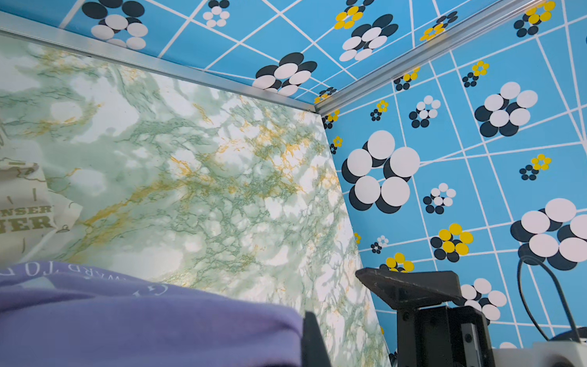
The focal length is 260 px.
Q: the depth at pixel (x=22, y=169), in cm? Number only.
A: 19.8
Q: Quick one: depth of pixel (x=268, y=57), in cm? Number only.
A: 51.0
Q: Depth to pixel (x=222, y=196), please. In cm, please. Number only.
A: 42.3
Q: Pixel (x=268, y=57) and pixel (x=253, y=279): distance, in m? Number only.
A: 0.384
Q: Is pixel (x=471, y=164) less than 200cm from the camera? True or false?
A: true
